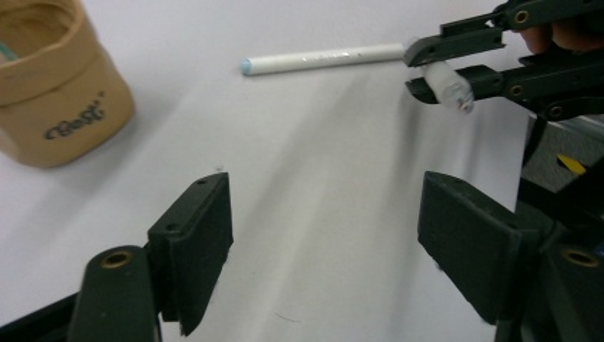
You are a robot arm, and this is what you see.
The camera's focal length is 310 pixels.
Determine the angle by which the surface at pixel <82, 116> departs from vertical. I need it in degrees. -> 2 deg
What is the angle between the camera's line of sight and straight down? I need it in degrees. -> 27 deg
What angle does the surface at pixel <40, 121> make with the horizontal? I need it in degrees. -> 84 deg
